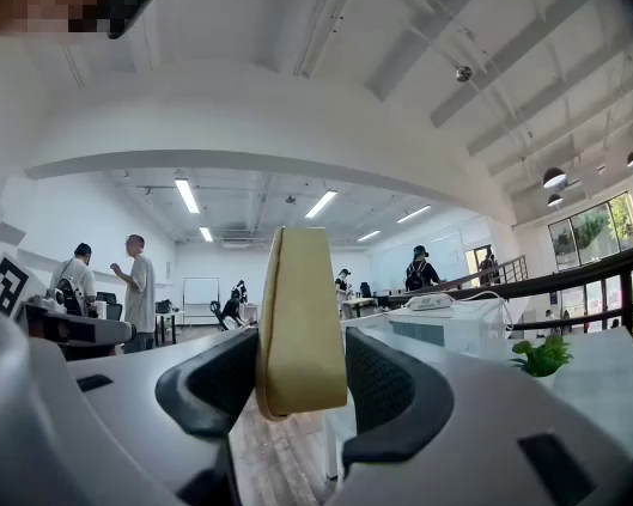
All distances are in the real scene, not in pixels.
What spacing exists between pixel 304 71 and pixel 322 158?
4.166ft

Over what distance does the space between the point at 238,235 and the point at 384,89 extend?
19.061ft

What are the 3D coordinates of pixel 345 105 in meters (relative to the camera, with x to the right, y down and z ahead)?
(0.364, -1.714, 1.736)

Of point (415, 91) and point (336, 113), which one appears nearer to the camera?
point (336, 113)

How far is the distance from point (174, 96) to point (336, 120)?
1.607 meters

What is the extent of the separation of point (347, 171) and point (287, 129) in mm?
663

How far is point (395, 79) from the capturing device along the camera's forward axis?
1.701 metres

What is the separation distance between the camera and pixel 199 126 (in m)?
1.051

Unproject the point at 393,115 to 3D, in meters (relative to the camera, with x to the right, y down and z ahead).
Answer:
(1.149, -1.970, 2.123)

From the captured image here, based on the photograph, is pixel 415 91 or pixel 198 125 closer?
pixel 198 125

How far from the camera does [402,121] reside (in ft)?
7.218

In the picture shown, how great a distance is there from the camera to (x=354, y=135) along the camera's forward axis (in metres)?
1.674

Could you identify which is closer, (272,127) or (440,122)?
(272,127)

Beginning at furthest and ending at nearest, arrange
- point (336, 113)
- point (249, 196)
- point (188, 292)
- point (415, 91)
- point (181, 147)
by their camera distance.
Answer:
point (188, 292) > point (249, 196) > point (415, 91) > point (336, 113) > point (181, 147)

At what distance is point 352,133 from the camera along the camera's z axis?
166.7 centimetres

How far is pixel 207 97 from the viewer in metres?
1.102

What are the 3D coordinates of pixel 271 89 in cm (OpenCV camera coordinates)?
(-43.6, -164.3, 137.4)

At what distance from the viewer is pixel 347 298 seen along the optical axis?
181.80 inches

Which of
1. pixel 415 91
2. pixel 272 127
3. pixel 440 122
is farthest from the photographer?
pixel 440 122

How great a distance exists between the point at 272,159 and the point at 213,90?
37.75 inches

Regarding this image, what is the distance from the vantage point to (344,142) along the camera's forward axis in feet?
5.207

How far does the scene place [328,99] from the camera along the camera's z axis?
1649 millimetres

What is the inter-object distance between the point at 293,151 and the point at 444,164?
263.1 centimetres
